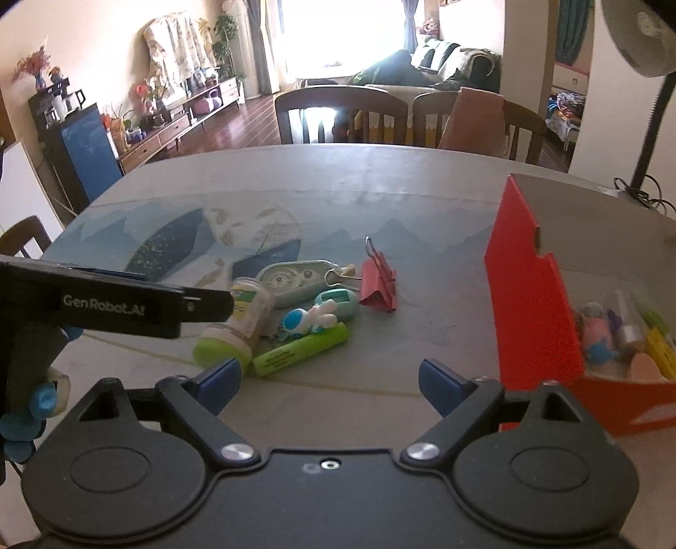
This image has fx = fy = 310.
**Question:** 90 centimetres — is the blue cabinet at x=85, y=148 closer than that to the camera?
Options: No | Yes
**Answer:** No

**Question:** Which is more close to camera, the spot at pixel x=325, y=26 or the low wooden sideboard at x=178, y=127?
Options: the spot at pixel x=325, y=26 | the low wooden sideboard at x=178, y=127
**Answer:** the low wooden sideboard at x=178, y=127

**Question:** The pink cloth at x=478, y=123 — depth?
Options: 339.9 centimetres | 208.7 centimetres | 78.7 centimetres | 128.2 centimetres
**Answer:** 78.7 centimetres

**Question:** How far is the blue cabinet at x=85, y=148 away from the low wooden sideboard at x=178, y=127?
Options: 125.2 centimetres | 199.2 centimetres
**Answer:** 125.2 centimetres

